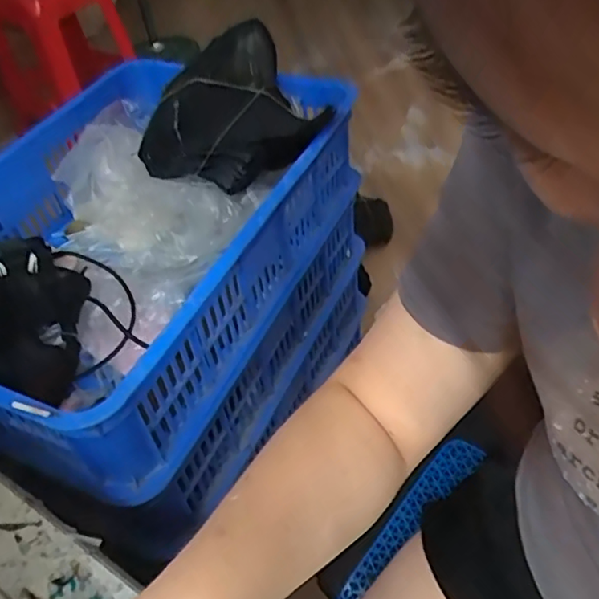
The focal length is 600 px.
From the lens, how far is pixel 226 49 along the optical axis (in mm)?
696

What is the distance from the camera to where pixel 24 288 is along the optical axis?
66.8 cm

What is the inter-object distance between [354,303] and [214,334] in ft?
1.472

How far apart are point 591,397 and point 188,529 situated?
550 mm

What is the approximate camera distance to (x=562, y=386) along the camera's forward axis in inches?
11.65

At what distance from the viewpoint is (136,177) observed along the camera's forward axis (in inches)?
32.59

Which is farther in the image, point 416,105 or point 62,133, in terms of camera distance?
point 416,105

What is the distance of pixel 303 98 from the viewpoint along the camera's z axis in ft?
2.642

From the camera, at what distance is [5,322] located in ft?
2.124

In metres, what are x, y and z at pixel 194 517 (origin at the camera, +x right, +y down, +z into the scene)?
(-0.125, 0.259, 0.709)

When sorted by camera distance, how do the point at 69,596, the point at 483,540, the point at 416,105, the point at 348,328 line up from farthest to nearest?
1. the point at 416,105
2. the point at 348,328
3. the point at 483,540
4. the point at 69,596

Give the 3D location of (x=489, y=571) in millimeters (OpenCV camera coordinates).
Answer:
(144, 206, 452)

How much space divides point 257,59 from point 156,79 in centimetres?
20.7

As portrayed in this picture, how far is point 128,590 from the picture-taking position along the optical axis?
0.404m

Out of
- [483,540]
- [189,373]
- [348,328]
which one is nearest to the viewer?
[483,540]

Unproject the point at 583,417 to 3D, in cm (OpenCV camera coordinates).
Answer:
(13.8, 5.7, 29.0)

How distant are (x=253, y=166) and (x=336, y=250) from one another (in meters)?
0.234

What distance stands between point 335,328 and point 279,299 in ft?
0.917

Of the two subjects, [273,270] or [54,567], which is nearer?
[54,567]

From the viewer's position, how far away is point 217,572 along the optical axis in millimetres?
235

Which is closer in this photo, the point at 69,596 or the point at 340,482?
the point at 340,482

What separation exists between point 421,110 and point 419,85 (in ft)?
0.399

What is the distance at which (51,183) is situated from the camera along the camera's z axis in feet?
2.795
